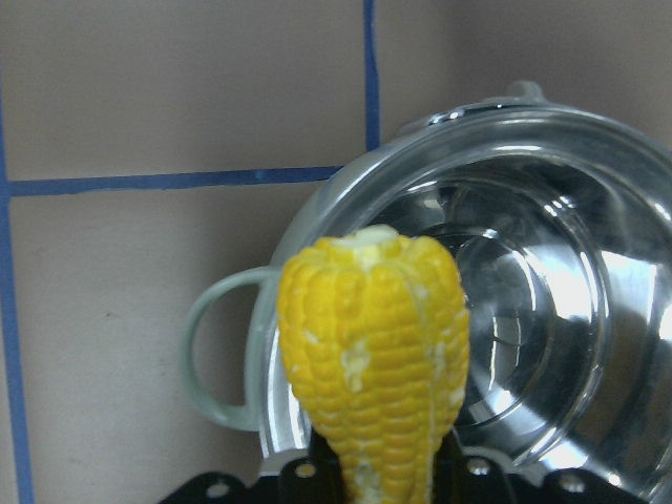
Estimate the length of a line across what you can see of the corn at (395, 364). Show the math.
Actual size ≈ 4.8 cm
Edges: (284, 368), (468, 362)
Size in the image = √((468 - 284)² + (368 - 362)²) = 184 px
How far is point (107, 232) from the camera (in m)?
0.312
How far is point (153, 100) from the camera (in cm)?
30.9
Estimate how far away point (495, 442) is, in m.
0.308
